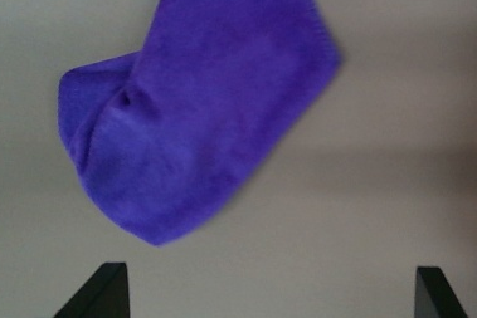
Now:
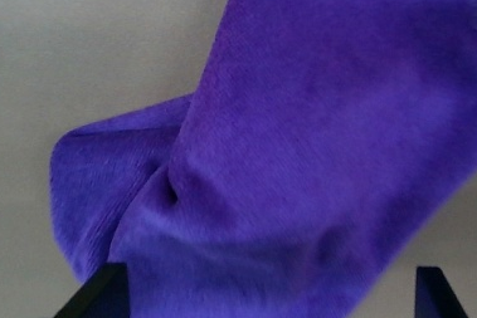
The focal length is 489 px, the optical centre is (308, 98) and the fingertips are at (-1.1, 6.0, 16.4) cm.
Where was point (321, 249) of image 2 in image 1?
[215, 142]
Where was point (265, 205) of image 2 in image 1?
[178, 109]
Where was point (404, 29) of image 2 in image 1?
[265, 16]
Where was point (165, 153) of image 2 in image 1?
[125, 82]
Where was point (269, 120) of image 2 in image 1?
[181, 61]
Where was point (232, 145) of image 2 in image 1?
[160, 74]
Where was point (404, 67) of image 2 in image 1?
[265, 38]
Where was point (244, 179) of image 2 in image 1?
[166, 93]
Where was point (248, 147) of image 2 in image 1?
[168, 76]
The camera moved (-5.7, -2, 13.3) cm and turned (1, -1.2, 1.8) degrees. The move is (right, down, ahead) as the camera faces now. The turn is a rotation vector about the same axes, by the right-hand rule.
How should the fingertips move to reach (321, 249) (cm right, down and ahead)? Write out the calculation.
Same point in image 1: (215, 142)
Lens distortion: small
With the camera's turn undone = (215, 142) rotated by (-1, 1.2, -1.8) degrees = (227, 153)
Shift in y = 153 - 249 = -96 px
Pixels from centre = 153 - 98 = 55 px
Depth = (focal length * move down - pixels from centre * move ahead) / shift = (489 * (-2) - 55 * 13.3) / (-96) = (-978 - 731.5) / (-96) = -1709.5 / (-96) = 17.8 cm
Right of the camera = (x - centre x) * depth / focal length = (321 - 308) * 17.8 / 489 = 0.5 cm
Down from the camera = (y - centre y) * depth / focal length = (249 - 98) * 17.8 / 489 = 5.5 cm
From the fingertips = (right, down, depth) - fingertips = (0.5, 5.5, 17.8) - (-1.1, 6.0, 16.4) = (1.6, -0.5, 1.4) cm
Between the fingers? maybe
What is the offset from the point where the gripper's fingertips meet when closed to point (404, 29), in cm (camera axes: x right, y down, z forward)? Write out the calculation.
Same point in image 1: (265, 16)
Lens distortion: small
With the camera's turn undone = (265, 16) rotated by (-1, 1.2, -1.8) degrees = (273, 26)
Shift in x = 273 - 404 = -131 px
Pixels from centre = 273 - 308 = -35 px
Depth = (focal length * move right - pixels from centre * move ahead) / shift = (489 * (-5.7) - (-35) * 13.3) / (-131) = (-2787.3 - (-465.5)) / (-131) = -2321.8 / (-131) = 17.7 cm
Right of the camera = (x - centre x) * depth / focal length = (404 - 308) * 17.7 / 489 = 3.5 cm
Down from the camera = (y - centre y) * depth / focal length = (29 - 98) * 17.7 / 489 = -2.5 cm
From the fingertips = (right, down, depth) - fingertips = (3.5, -2.5, 17.7) - (-1.1, 6.0, 16.4) = (4.6, -8.5, 1.3) cm
Between the fingers? no
